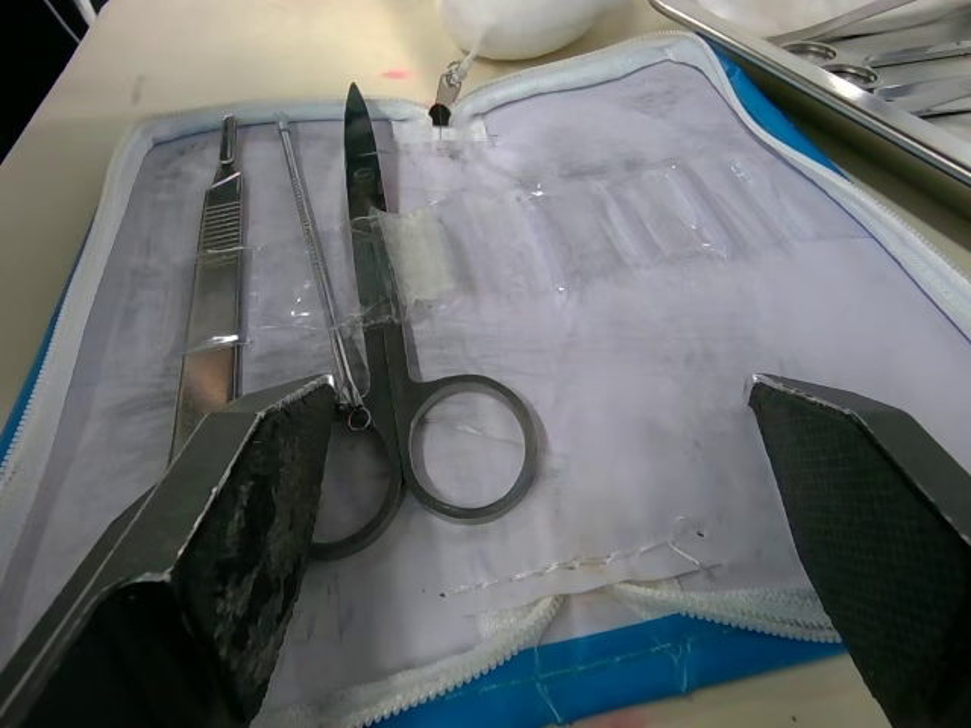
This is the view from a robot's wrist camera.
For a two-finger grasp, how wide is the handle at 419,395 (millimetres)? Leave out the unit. 23
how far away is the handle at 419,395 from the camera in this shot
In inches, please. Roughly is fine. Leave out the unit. 4
